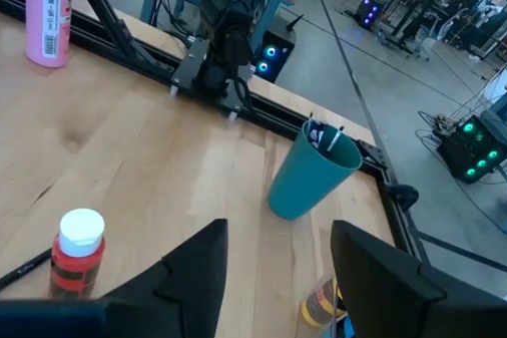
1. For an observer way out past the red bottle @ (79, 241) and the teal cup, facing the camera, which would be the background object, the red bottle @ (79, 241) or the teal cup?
The red bottle
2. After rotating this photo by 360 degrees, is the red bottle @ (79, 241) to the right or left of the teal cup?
Left
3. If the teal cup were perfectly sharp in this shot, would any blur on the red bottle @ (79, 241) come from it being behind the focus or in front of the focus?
In front of the focus
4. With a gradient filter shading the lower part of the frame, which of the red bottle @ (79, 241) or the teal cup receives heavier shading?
The red bottle
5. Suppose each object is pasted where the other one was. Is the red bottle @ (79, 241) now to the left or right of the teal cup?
Right
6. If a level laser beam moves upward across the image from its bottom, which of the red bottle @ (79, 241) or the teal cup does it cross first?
The red bottle
